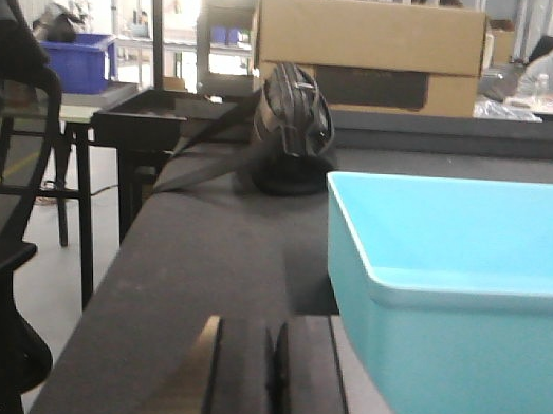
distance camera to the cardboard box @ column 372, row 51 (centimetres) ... 108.5
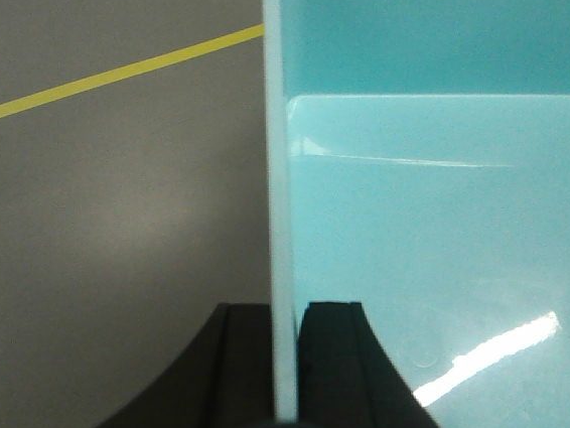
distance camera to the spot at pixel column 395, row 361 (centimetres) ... 19.5
